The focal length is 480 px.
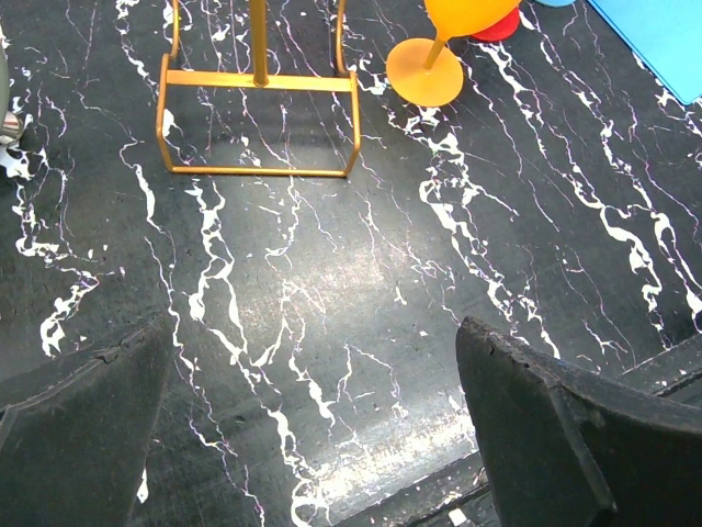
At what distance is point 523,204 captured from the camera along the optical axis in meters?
0.433

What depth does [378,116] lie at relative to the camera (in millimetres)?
431

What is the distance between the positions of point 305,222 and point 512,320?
0.622 feet

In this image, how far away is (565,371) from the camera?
0.330 feet

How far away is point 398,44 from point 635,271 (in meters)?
0.300

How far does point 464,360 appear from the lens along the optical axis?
14.3 centimetres

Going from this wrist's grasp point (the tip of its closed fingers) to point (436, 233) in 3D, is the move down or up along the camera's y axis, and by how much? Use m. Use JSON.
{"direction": "up", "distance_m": 0.045}

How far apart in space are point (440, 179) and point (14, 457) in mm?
392

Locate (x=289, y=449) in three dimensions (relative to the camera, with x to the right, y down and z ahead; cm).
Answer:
(-4.6, 13.6, 34.2)

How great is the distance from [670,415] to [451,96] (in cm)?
41.8

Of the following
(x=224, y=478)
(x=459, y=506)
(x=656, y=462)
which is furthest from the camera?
(x=459, y=506)

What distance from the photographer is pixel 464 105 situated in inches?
17.75

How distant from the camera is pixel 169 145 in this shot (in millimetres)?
388

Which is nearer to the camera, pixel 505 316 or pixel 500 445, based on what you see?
pixel 500 445

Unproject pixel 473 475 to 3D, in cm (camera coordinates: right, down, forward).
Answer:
(9.3, 16.2, 36.4)

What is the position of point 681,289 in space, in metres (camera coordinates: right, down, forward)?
(0.294, 0.023, 0.437)

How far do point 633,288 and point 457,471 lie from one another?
225 mm

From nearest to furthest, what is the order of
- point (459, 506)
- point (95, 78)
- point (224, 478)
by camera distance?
point (224, 478)
point (459, 506)
point (95, 78)

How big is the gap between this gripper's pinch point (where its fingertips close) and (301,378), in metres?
0.220

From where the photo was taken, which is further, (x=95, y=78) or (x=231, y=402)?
(x=95, y=78)

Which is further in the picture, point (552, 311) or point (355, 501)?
point (552, 311)

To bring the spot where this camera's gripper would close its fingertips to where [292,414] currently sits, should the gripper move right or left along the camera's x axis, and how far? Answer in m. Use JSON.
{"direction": "left", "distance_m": 0.032}

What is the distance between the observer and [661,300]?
1.413 ft

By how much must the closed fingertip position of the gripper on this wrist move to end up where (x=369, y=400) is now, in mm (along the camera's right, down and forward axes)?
(25, 85, 213)

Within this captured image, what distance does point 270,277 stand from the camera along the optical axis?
14.70 inches

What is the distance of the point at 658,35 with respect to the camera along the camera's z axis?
51.4 centimetres

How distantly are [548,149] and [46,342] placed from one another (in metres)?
0.455
